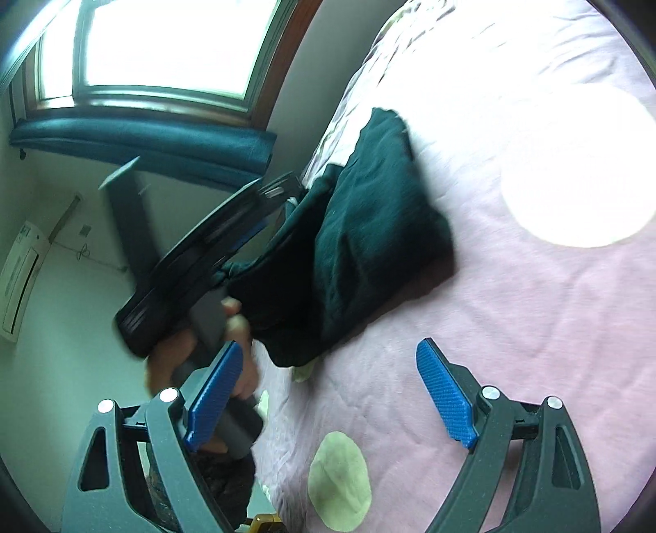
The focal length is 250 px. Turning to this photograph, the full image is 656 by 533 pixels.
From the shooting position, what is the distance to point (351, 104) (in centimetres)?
47.2

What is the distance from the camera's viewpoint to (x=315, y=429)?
0.223 m

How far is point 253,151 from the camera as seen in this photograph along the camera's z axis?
2.569 ft

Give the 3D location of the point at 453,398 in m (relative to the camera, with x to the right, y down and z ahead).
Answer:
(0.042, 0.043, 0.073)

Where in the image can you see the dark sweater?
(369,229)

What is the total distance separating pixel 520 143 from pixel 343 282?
0.169m

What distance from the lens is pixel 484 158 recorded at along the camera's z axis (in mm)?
121

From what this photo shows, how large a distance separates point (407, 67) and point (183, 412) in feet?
1.398

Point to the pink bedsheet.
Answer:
(574,172)

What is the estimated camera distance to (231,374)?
3.85 inches

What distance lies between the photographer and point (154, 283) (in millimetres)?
130

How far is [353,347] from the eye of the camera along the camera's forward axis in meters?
0.212

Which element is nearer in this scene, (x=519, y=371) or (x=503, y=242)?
(x=519, y=371)

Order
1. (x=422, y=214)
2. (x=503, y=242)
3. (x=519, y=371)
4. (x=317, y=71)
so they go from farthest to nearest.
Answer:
(x=317, y=71) → (x=422, y=214) → (x=503, y=242) → (x=519, y=371)

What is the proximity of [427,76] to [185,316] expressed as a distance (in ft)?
1.082

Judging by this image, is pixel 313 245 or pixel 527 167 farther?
pixel 313 245

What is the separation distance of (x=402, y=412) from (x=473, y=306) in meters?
0.072

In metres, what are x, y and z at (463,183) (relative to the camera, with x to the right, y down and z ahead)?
(0.083, -0.057, 0.136)

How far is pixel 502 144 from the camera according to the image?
0.107 m
